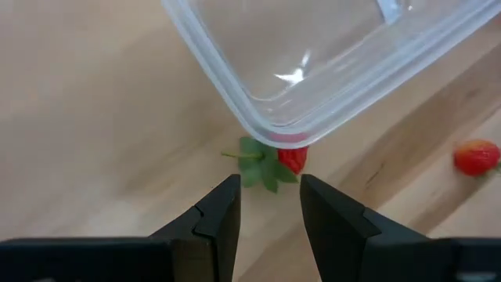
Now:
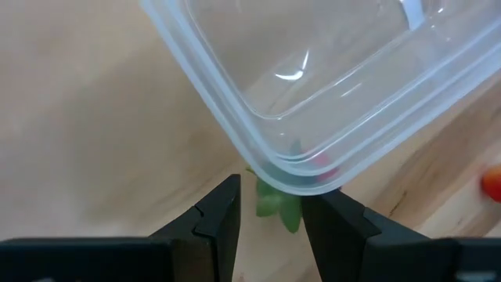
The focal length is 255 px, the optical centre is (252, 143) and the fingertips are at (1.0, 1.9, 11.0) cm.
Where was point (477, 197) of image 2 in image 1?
[450, 172]
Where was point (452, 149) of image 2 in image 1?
[427, 127]
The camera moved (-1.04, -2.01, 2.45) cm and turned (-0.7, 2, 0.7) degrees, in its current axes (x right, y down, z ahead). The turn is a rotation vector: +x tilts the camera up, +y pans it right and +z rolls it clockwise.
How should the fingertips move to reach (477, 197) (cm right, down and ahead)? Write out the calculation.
In image 1: (450, 172)
Lens distortion: small
Corrected for the turn = (450, 172) rotated by (0.7, -2, -0.7) degrees = (436, 166)
Disparity in x = 436 - 477 = -41 px
Pixels from centre = 436 - 252 = 184 px
Depth = (focal length * move right - pixels from centre * move ahead) / disparity = (255 * (-1.04) - 184 * 2.45) / (-41) = (-265.2 - 450.8) / (-41) = -716 / (-41) = 17.5 cm
Right of the camera ~ 15.7 cm
Down from the camera ~ 3.8 cm
Offset = (right, down, depth) - fingertips = (15.7, 3.8, 17.5) - (1.0, 1.9, 11.0) = (14.7, 1.9, 6.5) cm
If I closed now, would that point be between the fingertips? no
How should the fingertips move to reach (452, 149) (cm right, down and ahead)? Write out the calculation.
In image 1: (427, 127)
Lens distortion: small
Corrected for the turn = (427, 127) rotated by (0.7, -2, -0.7) degrees = (414, 122)
Disparity in x = 414 - 452 = -38 px
Pixels from centre = 414 - 252 = 162 px
Depth = (focal length * move right - pixels from centre * move ahead) / disparity = (255 * (-1.04) - 162 * 2.45) / (-38) = (-265.2 - 396.9) / (-38) = -662.1 / (-38) = 17.4 cm
Right of the camera ~ 13.9 cm
Down from the camera ~ 0.4 cm
Offset = (right, down, depth) - fingertips = (13.9, 0.4, 17.4) - (1.0, 1.9, 11.0) = (12.9, -1.5, 6.4) cm
If I closed now, would that point be between the fingertips? no
